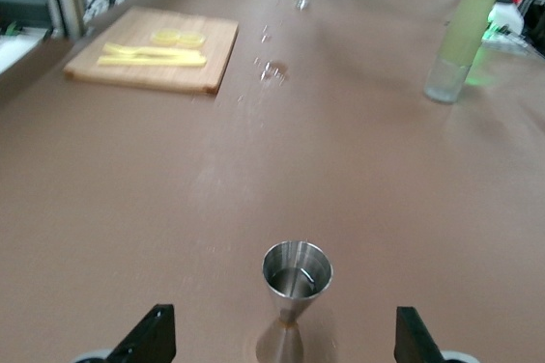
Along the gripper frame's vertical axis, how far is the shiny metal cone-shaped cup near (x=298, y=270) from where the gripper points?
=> 3.1 centimetres down
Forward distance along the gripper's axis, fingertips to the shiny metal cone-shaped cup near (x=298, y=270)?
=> 13.7 centimetres
